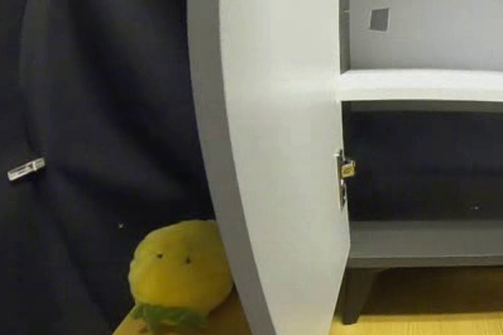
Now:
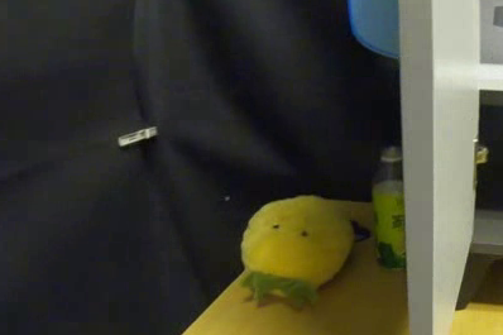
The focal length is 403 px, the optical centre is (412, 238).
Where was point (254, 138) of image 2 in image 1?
[139, 161]
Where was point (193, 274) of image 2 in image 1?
[95, 308]
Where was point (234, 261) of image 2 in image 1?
[126, 293]
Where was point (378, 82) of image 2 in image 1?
hidden
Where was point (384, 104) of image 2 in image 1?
hidden
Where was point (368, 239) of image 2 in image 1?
hidden
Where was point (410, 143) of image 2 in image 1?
moved
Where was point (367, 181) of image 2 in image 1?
hidden
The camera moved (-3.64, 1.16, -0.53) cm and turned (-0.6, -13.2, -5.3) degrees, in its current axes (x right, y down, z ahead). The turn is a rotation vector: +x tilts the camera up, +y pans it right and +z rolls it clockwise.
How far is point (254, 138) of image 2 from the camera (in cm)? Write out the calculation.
In image 1: (139, 161)
Lens distortion: too large to triangulate
Depth by eye ≈ 83.4 cm
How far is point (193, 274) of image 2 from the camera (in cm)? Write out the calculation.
In image 1: (95, 308)
Lens distortion: too large to triangulate
Depth by eye ≈ 99.1 cm
